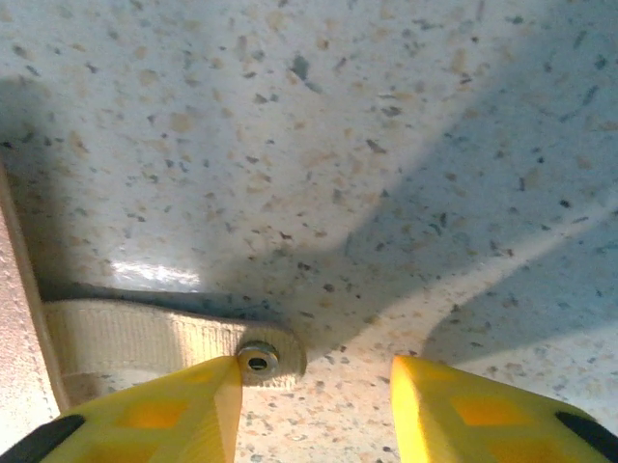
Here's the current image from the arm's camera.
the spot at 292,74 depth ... 7.2 centimetres
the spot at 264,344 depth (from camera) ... 9.1 centimetres
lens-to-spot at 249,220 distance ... 8.4 centimetres
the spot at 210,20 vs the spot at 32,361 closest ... the spot at 210,20
